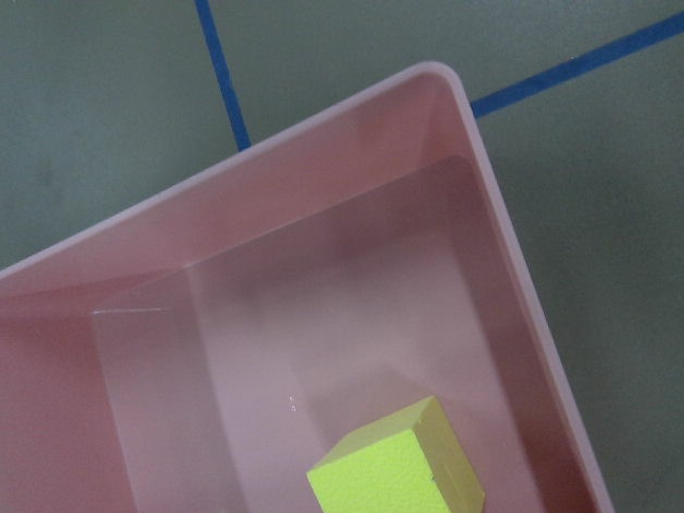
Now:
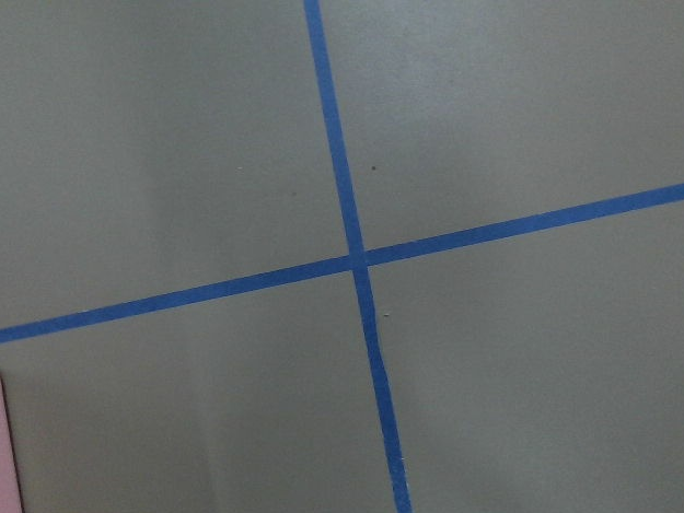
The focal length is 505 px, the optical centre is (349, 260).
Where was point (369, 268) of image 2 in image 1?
out of view
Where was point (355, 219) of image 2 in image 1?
out of view
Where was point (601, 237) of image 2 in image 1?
out of view
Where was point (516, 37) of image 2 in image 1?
out of view
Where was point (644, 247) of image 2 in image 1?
out of view
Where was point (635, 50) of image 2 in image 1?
out of view
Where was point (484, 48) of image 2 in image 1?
out of view
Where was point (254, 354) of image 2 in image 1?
out of view
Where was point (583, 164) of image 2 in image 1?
out of view
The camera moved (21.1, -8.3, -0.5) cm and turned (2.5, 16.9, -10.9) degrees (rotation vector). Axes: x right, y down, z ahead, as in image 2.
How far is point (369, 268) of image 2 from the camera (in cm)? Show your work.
In image 1: out of view, so can't triangulate
Depth ≈ 33.2 cm
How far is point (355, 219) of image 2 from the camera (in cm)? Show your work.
In image 1: out of view, so can't triangulate
Depth ≈ 33.4 cm
